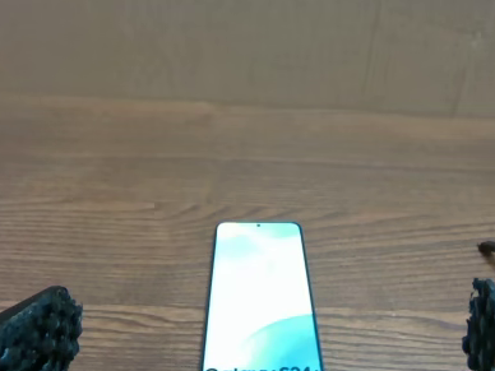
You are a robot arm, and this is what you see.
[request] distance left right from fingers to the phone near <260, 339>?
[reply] Estimate: 0.4 in left.
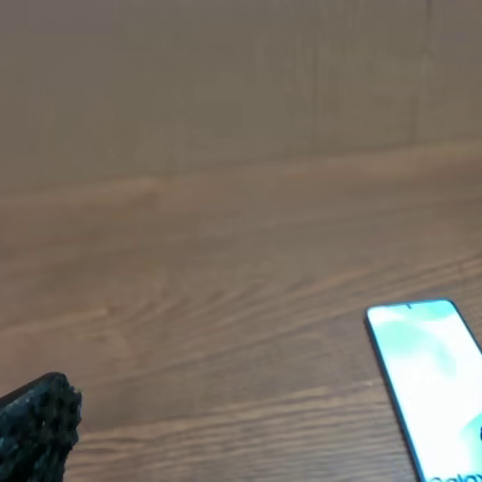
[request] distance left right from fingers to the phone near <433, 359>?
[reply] Estimate: 4.2 in right.
